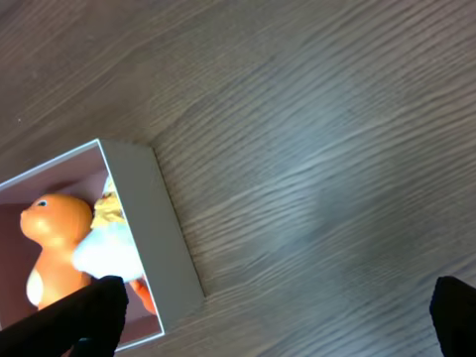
**Question:** Give the along-axis distance from the fingertip plane to the orange toy at column 57, row 217. [inches] No need to be exact. Digits only.
**Answer:** 9

**Question:** My fingers vs the orange toy at column 57, row 217: how far apart, left to right? [inches] No need to be exact.
**Answer:** left 9

